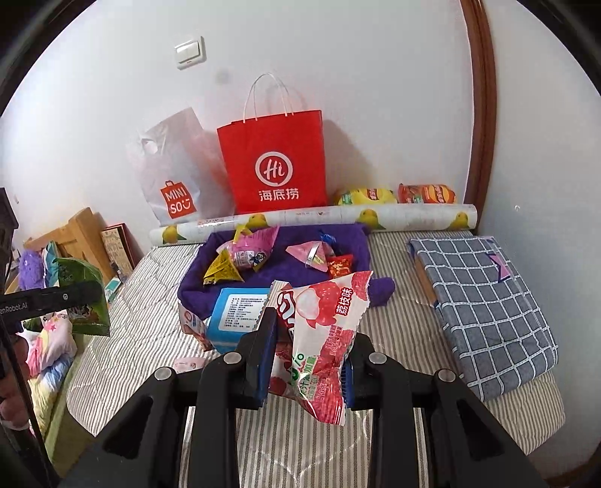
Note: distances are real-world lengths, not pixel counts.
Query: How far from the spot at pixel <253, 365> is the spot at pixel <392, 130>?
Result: My estimate is 63.7 cm.
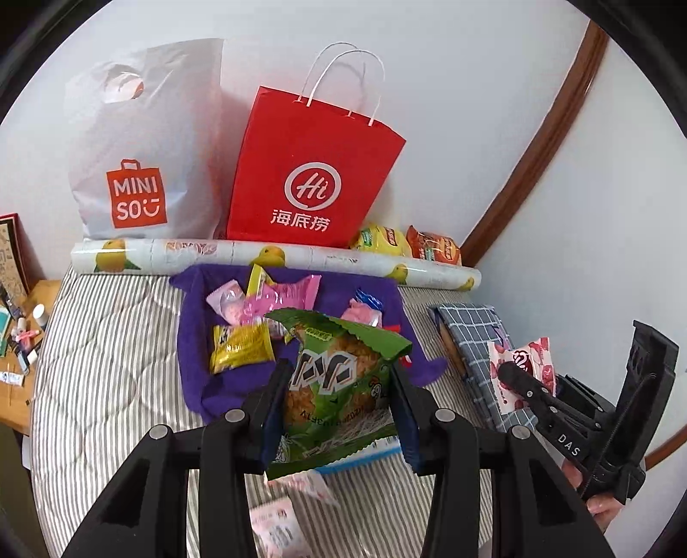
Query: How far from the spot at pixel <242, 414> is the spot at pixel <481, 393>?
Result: My estimate is 46.0 cm.
